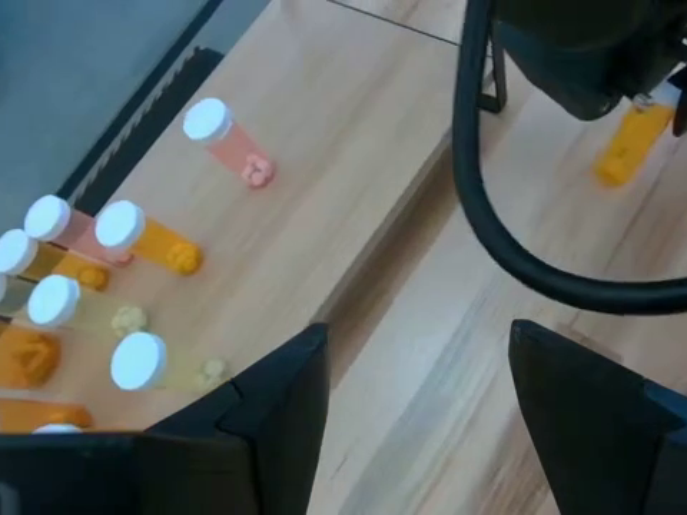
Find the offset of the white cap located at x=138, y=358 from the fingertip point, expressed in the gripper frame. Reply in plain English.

122 mm to the left, 60 mm down and 90 mm forward in the hand's frame.

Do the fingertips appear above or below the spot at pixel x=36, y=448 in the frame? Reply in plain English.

The fingertips appear above the spot at pixel x=36, y=448 in the frame.

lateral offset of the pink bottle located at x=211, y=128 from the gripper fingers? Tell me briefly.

Maybe 101 mm to the left.

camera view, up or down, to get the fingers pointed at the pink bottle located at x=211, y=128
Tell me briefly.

Up, in the camera frame.

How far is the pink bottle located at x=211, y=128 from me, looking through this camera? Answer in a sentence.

That's 252 mm.

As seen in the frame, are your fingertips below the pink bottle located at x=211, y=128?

Yes.

